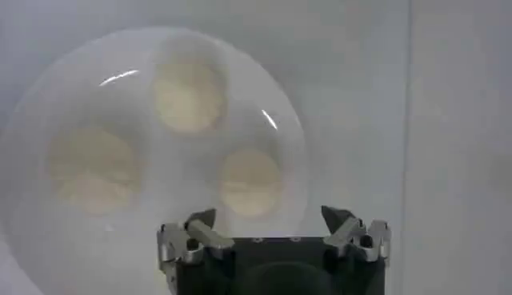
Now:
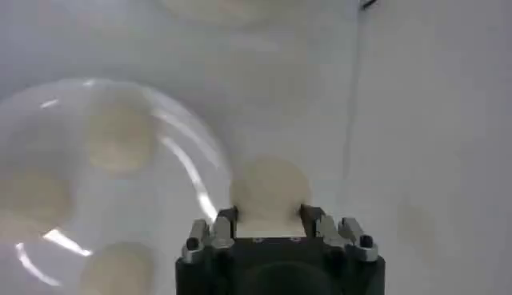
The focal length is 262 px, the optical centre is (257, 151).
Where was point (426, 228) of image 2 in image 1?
[488, 189]
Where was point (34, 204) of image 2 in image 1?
[107, 166]
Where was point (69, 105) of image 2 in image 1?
[137, 56]
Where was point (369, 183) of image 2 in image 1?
[432, 142]
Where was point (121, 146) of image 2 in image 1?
[190, 102]
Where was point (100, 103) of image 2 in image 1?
[168, 55]
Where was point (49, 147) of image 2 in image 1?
[118, 104]
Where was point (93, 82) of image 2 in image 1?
[160, 31]
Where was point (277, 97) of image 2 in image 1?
[339, 51]
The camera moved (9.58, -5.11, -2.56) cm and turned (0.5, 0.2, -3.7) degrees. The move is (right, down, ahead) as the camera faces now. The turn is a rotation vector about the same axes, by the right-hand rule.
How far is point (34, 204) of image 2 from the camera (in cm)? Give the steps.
In image 1: (107, 166)
Lens distortion: small
Without the rotation = (107, 166) rotated by (-0.5, -0.2, 3.7) degrees = (105, 159)
Shift in x = 105 - 34 = 71 px
Pixels from centre = 105 - 257 = -152 px
Depth = (focal length · move right - pixels from centre · move ahead) / shift = (262 · 9.58 - (-152) · (-2.56)) / 71 = (2509.96 - 389.12) / 71 = 2120.84 / 71 = 29.9 cm
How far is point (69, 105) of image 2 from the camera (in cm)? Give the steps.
In image 1: (137, 56)
Lens distortion: small
Without the rotation = (137, 56) rotated by (-0.5, -0.2, 3.7) degrees = (143, 51)
Shift in x = 143 - 69 = 74 px
Pixels from centre = 143 - 257 = -114 px
Depth = (focal length · move right - pixels from centre · move ahead) / shift = (262 · 9.58 - (-114) · (-2.56)) / 74 = (2509.96 - 291.84) / 74 = 2218.12 / 74 = 30.0 cm
